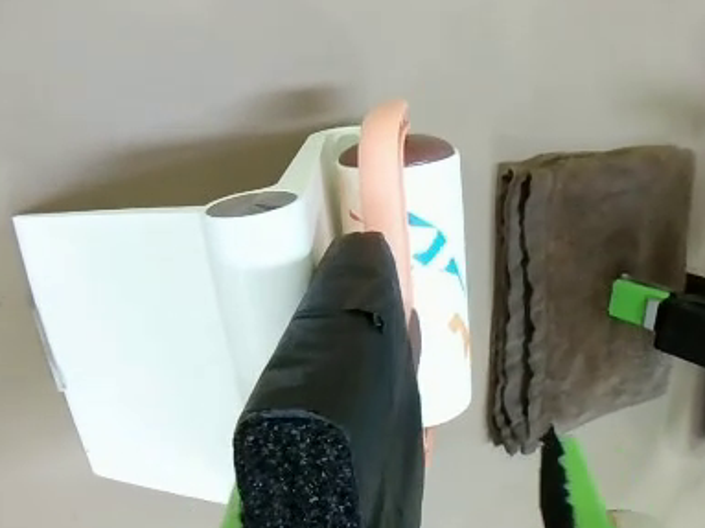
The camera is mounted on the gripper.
Q: How far away does the surface at [183, 140] sit from the point where this was shot? (in cm) Round it.
A: 23 cm
Q: Compare the depth of the surface at [302, 370] and the surface at [589, 462]. Which is farther?
A: The surface at [589, 462]
Q: The surface at [302, 370] is how far from the surface at [628, 210]? (in cm) Round it.
A: 30 cm
Q: Camera-wise, the surface at [334, 258] or the surface at [628, 210], which is closer?
A: The surface at [334, 258]
Q: Estimate the depth separation of the surface at [531, 186] relative to the surface at [291, 76]. (in cm) Round it.
A: 6 cm
Q: Using depth, how far is the surface at [291, 76] from the surface at [531, 186]? (in cm) Round it.
A: 13 cm
